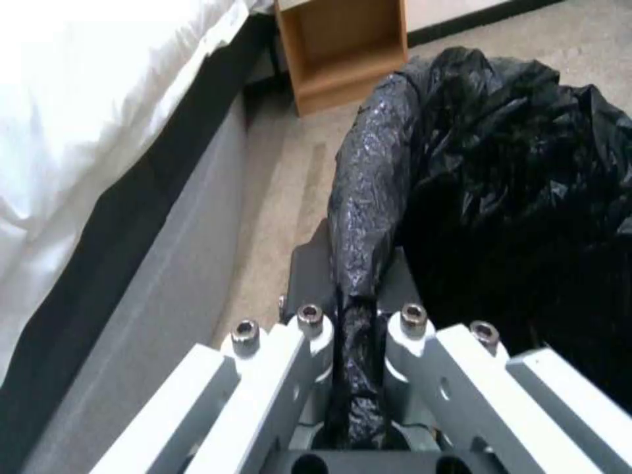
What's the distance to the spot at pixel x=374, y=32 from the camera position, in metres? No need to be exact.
1.25 m

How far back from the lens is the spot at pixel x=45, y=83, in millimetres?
310 mm

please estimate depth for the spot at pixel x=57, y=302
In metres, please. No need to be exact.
0.35 m

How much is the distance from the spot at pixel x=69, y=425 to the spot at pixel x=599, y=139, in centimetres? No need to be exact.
49 cm

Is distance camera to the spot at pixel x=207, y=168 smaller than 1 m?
yes

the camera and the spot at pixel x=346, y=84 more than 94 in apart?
no

